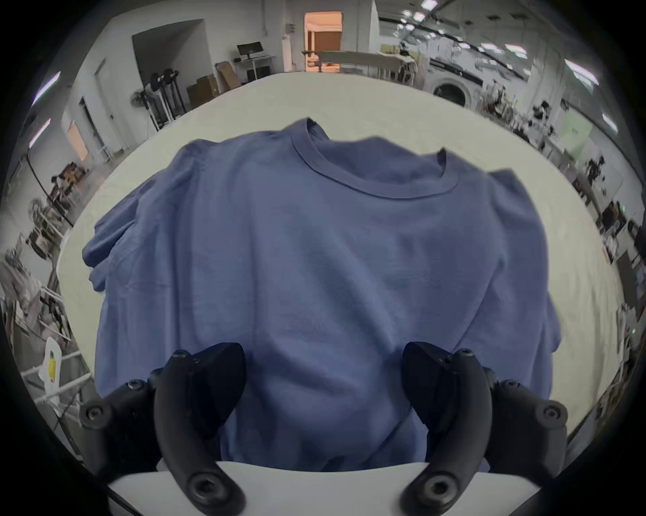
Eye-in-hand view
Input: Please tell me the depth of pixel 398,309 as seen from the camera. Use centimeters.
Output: 15.0 cm.
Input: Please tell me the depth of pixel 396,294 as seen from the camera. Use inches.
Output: 6.1 in.
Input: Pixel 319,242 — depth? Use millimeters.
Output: 161 mm.
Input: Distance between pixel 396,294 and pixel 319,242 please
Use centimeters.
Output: 8.0 cm.
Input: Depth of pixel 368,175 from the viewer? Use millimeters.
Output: 170 mm.
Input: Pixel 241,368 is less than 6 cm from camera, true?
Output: No.
